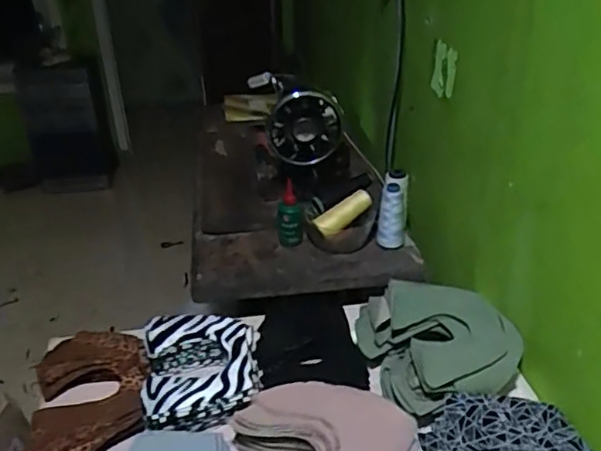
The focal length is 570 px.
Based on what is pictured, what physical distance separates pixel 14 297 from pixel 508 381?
1913mm

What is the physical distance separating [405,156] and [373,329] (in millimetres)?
495

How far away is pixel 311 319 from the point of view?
0.82 meters

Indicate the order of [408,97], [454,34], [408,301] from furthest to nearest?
[408,97], [454,34], [408,301]

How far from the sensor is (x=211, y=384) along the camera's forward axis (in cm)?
66.3

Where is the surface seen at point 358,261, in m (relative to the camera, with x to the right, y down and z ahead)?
(0.097, 0.060, 0.962)

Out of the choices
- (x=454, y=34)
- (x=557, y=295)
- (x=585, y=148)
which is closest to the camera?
(x=585, y=148)

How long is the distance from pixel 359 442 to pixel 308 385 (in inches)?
3.55

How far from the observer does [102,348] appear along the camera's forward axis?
740mm

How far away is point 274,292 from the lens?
2.978 feet

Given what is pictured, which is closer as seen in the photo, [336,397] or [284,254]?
[336,397]

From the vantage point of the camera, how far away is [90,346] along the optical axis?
2.444 ft

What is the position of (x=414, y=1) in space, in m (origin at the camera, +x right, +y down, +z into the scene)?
(0.195, -0.381, 0.978)

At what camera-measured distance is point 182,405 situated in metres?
0.64

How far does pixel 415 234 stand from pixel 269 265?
11.45 inches

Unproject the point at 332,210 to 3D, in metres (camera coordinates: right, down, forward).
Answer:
(0.055, -0.025, 0.964)

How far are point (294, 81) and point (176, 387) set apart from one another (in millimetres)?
680

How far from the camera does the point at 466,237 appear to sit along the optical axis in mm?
898

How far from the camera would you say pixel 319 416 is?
0.62 m

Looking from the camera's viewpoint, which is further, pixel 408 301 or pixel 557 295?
pixel 408 301

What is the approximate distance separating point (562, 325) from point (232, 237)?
21.97 inches

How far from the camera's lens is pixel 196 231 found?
102.5 centimetres

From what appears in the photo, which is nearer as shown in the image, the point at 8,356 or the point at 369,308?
the point at 369,308
